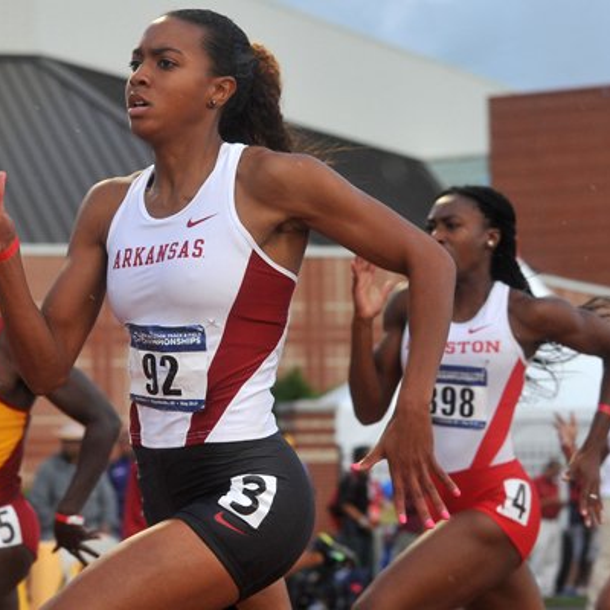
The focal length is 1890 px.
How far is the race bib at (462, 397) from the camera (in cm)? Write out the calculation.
Endpoints: (459, 365), (459, 428)
Real size ≈ 24.5 cm
Size in pixels = 428 - 365 = 63 px
Distance from the camera = focal length * real size / size in pixels = 1890 * 24.5 / 63 = 735.0 cm
